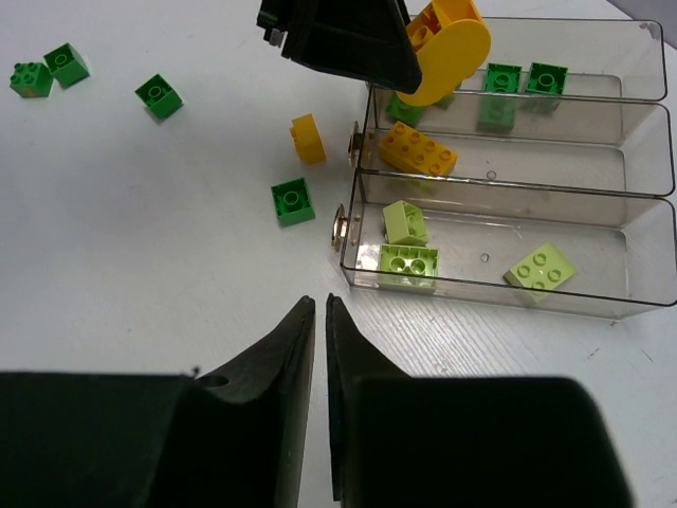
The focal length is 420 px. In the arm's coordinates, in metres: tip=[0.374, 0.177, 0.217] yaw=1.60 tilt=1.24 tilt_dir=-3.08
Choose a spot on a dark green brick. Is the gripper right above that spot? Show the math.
Dark green brick: at (159, 95)
Spot straight below the gripper: (355, 365)
Error right in the image ≈ -0.198 m
Error up in the image ≈ 0.265 m
Image right, in the arm's axes = (cos(yaw), sin(yaw)) = (cos(1.60), sin(1.60)) = (-0.029, 1.000)
Image up, in the arm's axes = (-sin(yaw), cos(yaw)) = (-1.000, -0.029)
Move = error right × image right + error up × image up = -0.198 × (-0.029, 1.000) + 0.265 × (-1.000, -0.029) = (-0.259, -0.206) m
Goal = tip + move = (0.374, 0.177) + (-0.259, -0.206) = (0.115, -0.029) m
Distance to move = √((-0.259)² + (-0.206)²) = 0.331 m
Lined up (within 0.02 m)? 0.331 ≥ 0.02, so no
